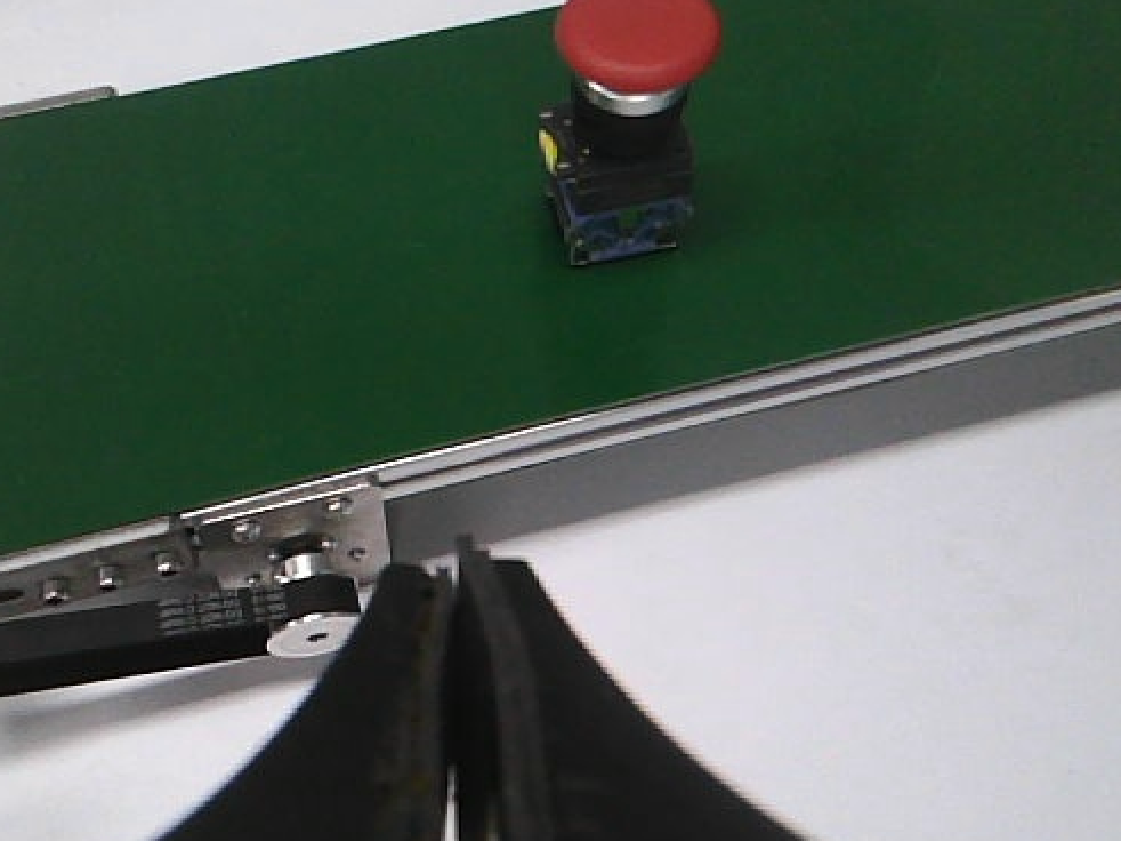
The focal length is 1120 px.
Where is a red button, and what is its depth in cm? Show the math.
Position in the image: (638, 30)
Opposite edges: (555, 33), (720, 33)
Span in the image = 720 - 555 = 165 px
Real span: about 3.9 cm
Distance = focal length * real span / span in the image = 1120 * 3.9 / 165 = 26.5 cm
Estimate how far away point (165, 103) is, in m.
0.358
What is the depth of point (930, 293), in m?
0.312
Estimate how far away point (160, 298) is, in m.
0.320
